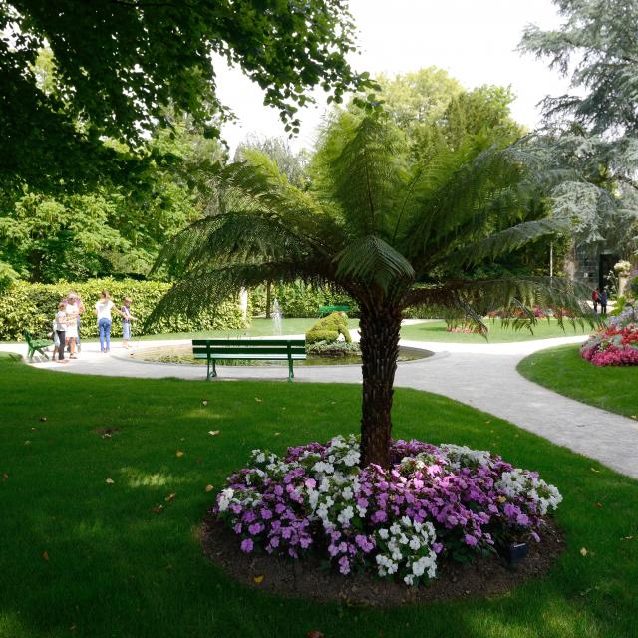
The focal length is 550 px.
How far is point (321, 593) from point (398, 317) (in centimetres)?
182

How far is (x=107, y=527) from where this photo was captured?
3.83 metres

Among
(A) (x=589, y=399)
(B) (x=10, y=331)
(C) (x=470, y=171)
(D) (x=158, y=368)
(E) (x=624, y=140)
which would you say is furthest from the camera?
(E) (x=624, y=140)

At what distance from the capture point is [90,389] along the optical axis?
8656 millimetres

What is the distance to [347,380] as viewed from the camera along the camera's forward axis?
10.4 m

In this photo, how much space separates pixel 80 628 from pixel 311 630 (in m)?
1.18

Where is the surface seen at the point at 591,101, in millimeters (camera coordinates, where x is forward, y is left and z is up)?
(25797, -12891, 10298)

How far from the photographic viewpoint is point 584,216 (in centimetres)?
2409

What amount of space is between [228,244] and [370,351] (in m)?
1.26

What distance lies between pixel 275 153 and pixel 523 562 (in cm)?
2867

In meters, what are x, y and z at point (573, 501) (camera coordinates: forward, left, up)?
(4.36, -2.04, -1.46)

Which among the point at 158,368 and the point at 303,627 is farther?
the point at 158,368

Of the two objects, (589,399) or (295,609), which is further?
(589,399)

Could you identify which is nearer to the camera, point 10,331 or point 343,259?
point 343,259

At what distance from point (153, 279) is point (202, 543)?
23.5 m

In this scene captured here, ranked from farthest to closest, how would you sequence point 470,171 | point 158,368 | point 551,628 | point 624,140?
1. point 624,140
2. point 158,368
3. point 470,171
4. point 551,628

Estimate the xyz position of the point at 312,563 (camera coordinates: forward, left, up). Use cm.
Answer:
(336, 4, -151)

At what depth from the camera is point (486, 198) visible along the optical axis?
11.8 ft

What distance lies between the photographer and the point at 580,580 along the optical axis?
128 inches

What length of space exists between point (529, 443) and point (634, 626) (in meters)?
3.28

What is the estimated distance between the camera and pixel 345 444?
14.7 ft

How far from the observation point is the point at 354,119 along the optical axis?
3.57m

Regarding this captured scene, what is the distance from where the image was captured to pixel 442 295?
3.79m
